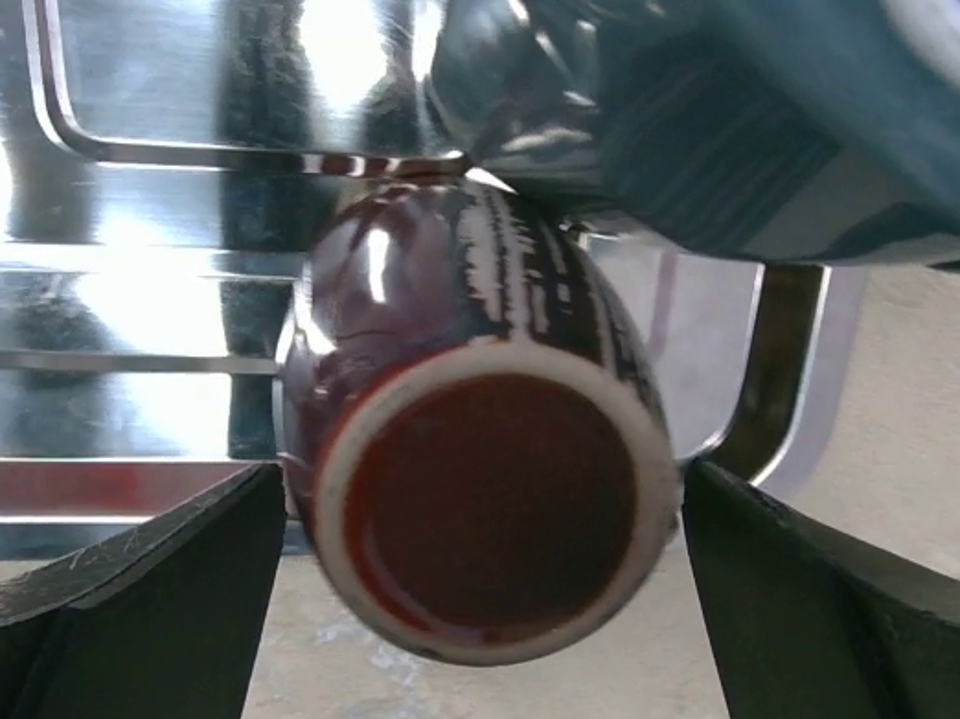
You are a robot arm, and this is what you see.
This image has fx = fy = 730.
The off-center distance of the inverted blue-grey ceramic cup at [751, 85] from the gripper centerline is 0.021 m right.
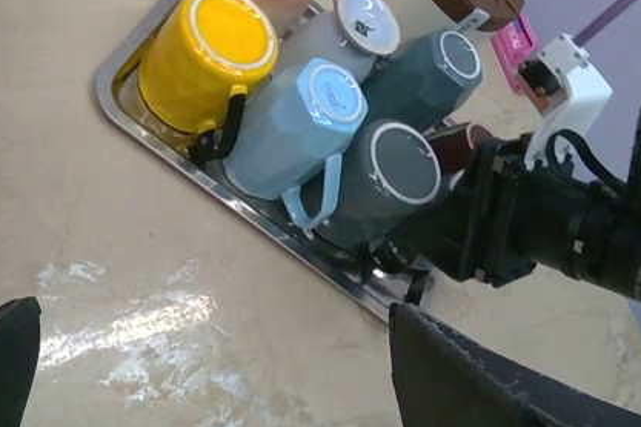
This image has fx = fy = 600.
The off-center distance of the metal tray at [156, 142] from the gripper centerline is 0.059 m left.
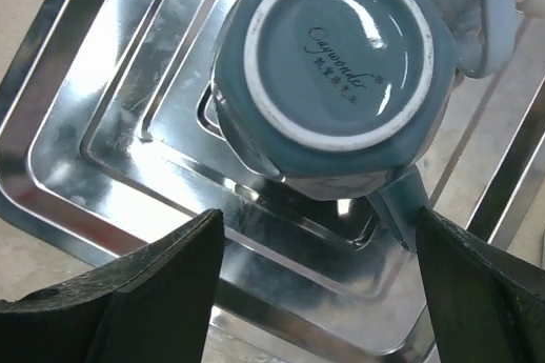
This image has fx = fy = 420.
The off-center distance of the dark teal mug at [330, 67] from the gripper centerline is 0.003 m right.
